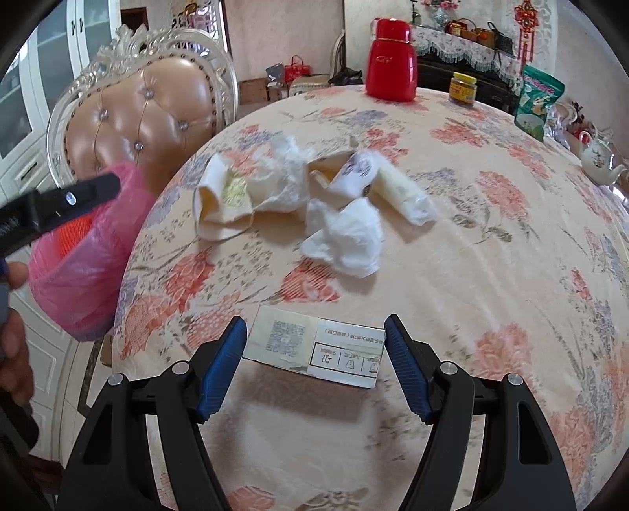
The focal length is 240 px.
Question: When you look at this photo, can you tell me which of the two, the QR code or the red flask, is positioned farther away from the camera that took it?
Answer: red flask

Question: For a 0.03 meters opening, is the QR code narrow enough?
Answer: yes

